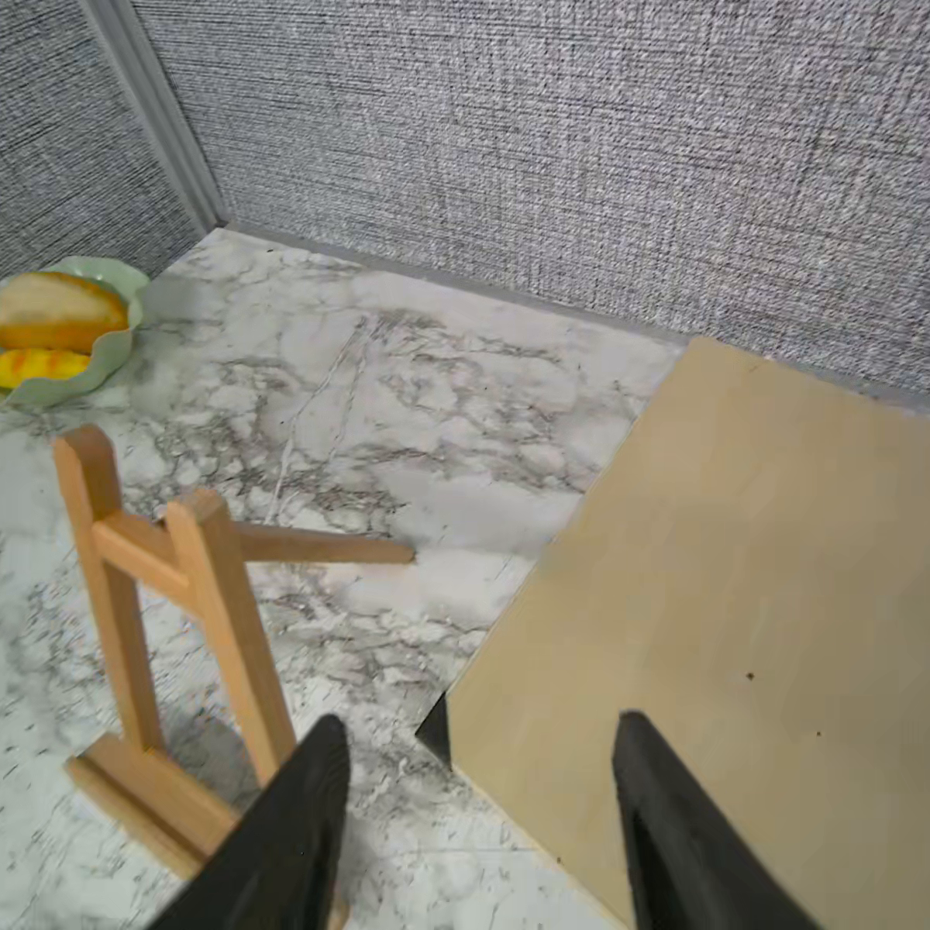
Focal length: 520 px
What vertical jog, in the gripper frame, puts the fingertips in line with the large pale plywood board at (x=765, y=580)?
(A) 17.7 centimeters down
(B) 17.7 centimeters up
(A)
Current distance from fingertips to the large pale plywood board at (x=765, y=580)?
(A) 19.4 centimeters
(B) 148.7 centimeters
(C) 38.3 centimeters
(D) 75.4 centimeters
(C)
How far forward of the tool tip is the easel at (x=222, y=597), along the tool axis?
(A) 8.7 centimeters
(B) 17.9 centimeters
(A)
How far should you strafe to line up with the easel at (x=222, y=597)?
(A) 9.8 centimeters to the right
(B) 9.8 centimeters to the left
(B)
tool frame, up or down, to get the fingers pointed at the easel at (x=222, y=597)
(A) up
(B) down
(B)
